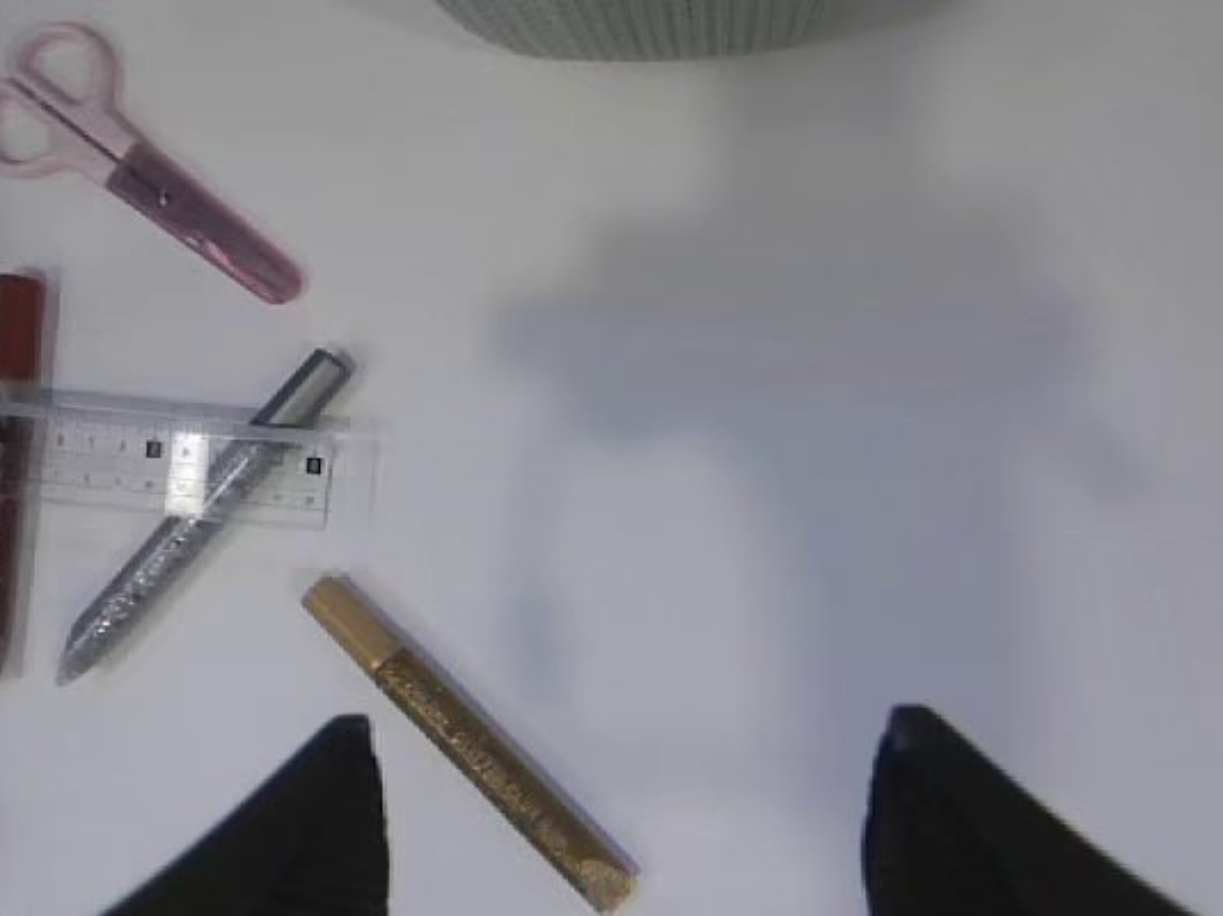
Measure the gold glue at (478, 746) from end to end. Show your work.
Real size: about 13.1 cm
Opposite edges: (316, 580), (627, 898)
Size in pixels = sqrt((627 - 316)^2 + (898 - 580)^2) = 445 px
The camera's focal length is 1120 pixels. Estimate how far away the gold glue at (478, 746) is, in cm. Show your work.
Depth = focal length * real size / size in pixels = 1120 * 13.1 / 445 = 33.0 cm
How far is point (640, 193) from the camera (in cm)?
34.4
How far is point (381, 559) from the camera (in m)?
0.35
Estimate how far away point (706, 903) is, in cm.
33.2
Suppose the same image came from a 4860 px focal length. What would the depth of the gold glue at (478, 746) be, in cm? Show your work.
Depth = focal length * real size / size in pixels = 4860 * 13.1 / 445 = 143.1 cm
